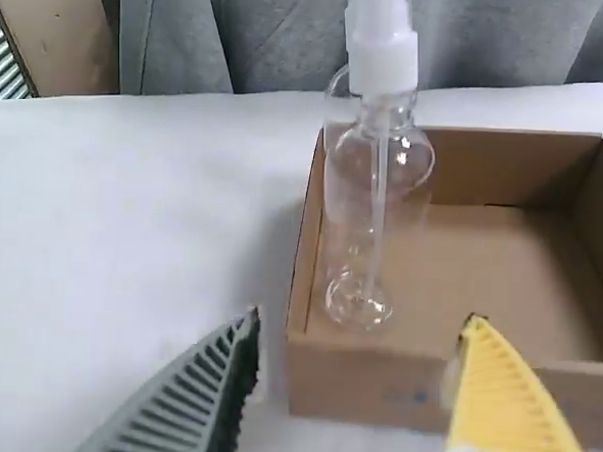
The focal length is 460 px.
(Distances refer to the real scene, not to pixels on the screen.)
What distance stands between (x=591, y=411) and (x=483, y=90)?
0.354 m

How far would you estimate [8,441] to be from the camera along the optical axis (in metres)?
0.186

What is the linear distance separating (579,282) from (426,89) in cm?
26.4

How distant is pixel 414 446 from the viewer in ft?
0.591

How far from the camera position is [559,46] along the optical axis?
0.441 meters

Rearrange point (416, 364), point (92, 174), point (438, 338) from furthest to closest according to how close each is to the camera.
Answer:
point (92, 174), point (438, 338), point (416, 364)

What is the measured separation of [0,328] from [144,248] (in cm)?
8.2

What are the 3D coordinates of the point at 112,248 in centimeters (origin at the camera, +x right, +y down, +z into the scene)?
(-11.3, 1.3, 27.5)

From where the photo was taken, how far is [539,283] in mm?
260

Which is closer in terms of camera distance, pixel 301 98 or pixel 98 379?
pixel 98 379

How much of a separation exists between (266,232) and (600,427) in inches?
7.44

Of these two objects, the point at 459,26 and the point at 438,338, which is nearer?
the point at 438,338

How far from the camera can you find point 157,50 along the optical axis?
445mm

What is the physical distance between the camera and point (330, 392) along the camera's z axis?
0.566 feet

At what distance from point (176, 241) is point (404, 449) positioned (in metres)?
0.173

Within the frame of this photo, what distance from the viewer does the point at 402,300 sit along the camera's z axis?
24.9 centimetres

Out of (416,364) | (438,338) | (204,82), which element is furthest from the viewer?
(204,82)

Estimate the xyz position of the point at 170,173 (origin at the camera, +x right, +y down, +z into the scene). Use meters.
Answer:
(-0.097, -0.039, 0.341)

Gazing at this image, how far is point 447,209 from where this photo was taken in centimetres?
30.7

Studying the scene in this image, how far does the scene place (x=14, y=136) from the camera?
386 mm

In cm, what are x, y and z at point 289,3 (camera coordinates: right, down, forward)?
(-1.1, -19.9, 41.9)

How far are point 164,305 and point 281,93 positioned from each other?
27.1 centimetres

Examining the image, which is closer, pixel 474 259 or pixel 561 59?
pixel 474 259
